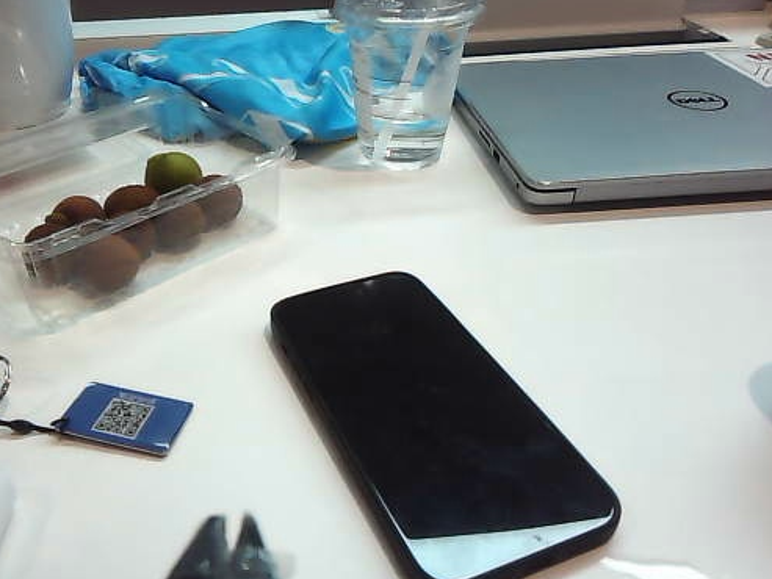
Q1. how far ahead along the gripper direction is the blue tag
I need it in inches.
A1. 6.5

Q2. the straw at (403,89) less than 7.5 in from the end effector fingertips
A2. No.

Q3. How far forward must the end effector still travel before its fingertips draw even with the black phone at (476,489), in inches?
A3. 4.8

Q4. Where does the blue tag sit laterally compared with the fingertips, in inches? Positive means right.
A4. -2.7

Q5. Is the black phone at (476,489) left or right of the robot hand?
A5. right

